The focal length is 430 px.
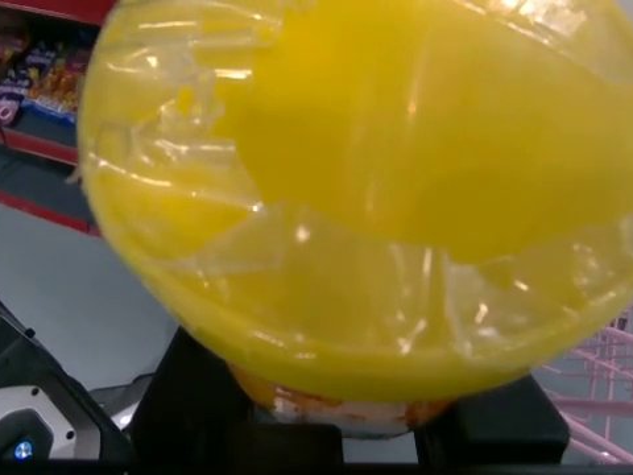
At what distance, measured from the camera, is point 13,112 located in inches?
36.30

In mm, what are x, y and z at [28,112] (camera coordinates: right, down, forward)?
(-650, -281, 928)

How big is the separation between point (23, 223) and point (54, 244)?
161 mm

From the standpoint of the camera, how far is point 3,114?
92.4 cm

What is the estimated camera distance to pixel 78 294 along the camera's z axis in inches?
50.79

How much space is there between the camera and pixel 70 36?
0.999 meters

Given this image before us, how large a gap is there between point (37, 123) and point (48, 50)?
0.696 feet

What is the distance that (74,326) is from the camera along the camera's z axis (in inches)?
49.65

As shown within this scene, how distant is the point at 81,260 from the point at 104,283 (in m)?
0.121

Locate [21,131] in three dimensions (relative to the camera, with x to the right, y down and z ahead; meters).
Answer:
(-0.656, -0.236, 0.915)

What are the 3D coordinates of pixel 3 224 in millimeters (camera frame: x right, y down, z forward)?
(-1071, -43, 1402)

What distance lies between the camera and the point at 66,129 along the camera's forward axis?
0.901 m

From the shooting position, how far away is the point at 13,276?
133.6cm

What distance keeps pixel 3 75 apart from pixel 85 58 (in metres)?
0.229

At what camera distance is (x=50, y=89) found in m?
0.915

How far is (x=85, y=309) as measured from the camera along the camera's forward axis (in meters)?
1.273
